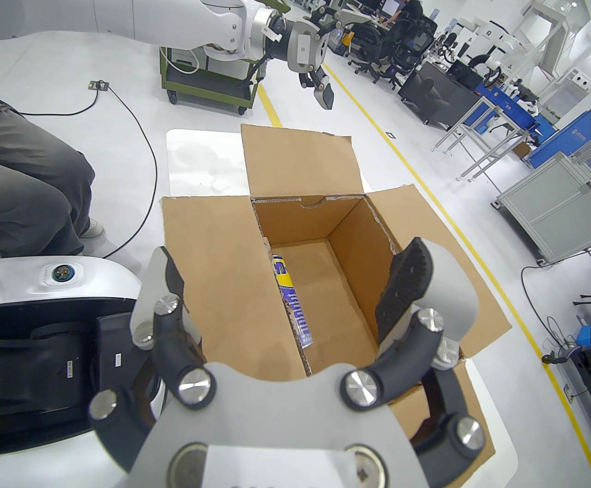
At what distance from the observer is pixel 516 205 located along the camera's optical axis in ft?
8.03

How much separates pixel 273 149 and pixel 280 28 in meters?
0.19

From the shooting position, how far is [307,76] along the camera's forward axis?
38.3 cm

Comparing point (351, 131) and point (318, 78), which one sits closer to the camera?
point (318, 78)

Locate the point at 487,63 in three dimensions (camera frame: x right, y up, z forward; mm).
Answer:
(3186, 2705, 3058)

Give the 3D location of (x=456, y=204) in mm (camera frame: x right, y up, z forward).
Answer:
(1919, 344, 2361)

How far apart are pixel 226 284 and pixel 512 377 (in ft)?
6.90

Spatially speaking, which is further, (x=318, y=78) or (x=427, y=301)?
(x=318, y=78)

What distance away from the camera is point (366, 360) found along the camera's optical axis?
0.41 metres

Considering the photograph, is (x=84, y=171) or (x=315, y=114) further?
(x=315, y=114)

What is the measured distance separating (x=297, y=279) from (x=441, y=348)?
386 mm

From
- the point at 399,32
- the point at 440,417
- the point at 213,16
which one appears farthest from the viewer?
the point at 399,32

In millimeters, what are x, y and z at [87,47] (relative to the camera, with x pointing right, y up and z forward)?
(-1703, 1627, 1715)

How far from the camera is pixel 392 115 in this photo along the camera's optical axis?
10.610ft

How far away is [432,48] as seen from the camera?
3.69 metres

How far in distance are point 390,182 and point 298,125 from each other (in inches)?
41.88

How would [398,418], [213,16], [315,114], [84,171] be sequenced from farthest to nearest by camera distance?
[315,114] > [84,171] > [213,16] > [398,418]

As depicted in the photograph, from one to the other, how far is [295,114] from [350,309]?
7.487ft

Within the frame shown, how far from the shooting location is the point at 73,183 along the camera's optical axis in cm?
61.5

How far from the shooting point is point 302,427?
0.05 m

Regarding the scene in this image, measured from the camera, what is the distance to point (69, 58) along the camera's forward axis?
1.56m

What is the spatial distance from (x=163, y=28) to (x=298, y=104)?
245.8 centimetres

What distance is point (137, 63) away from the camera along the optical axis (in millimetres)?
1809
